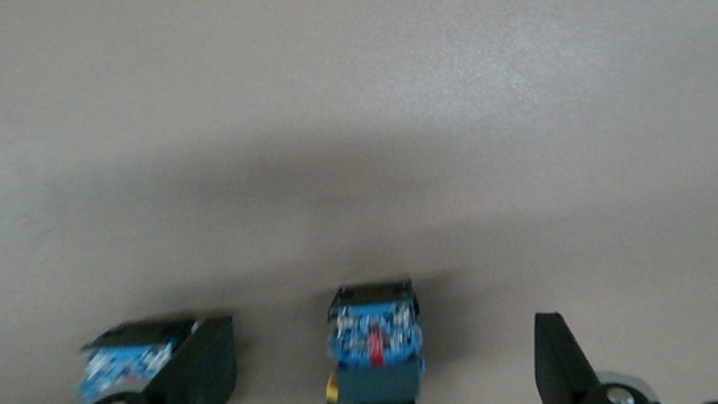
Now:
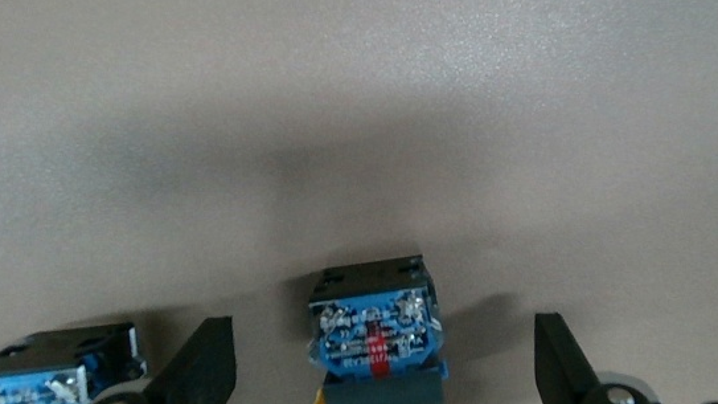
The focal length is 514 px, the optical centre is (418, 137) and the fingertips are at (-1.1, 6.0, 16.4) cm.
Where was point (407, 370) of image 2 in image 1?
[396, 362]
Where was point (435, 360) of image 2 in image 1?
[416, 357]
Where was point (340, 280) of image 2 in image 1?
[351, 295]
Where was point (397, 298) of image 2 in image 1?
[391, 309]
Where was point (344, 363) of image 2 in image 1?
[351, 355]
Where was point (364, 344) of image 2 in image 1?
[366, 341]
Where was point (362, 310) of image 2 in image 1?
[366, 316]
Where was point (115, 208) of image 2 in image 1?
[179, 226]
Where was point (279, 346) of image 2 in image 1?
[306, 339]
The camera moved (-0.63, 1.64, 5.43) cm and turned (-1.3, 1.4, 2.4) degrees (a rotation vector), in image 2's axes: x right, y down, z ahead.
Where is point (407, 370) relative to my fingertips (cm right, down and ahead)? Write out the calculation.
Match in image 1: (396, 362)
Lens distortion: small
Corrected for the turn = (396, 362) rotated by (1.3, -1.4, -2.4) degrees = (393, 349)
Parallax in y = 349 - 370 = -21 px
Pixels from centre = 349 - 137 = 212 px
Depth = (focal length · move down - pixels from centre · move ahead) / parallax = (514 · 1.64 - 212 · 5.43) / (-21) = (842.96 - 1151.16) / (-21) = -308.2 / (-21) = 14.7 cm
Right of the camera = (x - centre x) · depth / focal length = (407 - 418) · 14.7 / 514 = -0.3 cm
Down from the camera = (y - centre y) · depth / focal length = (370 - 137) · 14.7 / 514 = 6.7 cm
From the fingertips = (right, down, depth) - fingertips = (-0.3, 6.7, 14.7) - (-1.1, 6.0, 16.4) = (0.8, 0.7, -1.7) cm
Between the fingers? yes
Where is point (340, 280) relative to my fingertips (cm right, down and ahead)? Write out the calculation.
Match in image 1: (351, 295)
Lens distortion: small
Corrected for the turn = (351, 295) rotated by (1.3, -1.4, -2.4) degrees = (345, 286)
Parallax in y = 286 - 280 = 6 px, too small to triangulate
Depth by eye ≈ 15.8 cm
Right of the camera = (x - centre x) · depth / focal length = (340 - 418) · 15.8 / 514 = -2.4 cm
Down from the camera = (y - centre y) · depth / focal length = (280 - 137) · 15.8 / 514 = 4.4 cm
From the fingertips = (right, down, depth) - fingertips = (-2.4, 4.4, 15.8) - (-1.1, 6.0, 16.4) = (-1.3, -1.6, -0.6) cm
Between the fingers? maybe
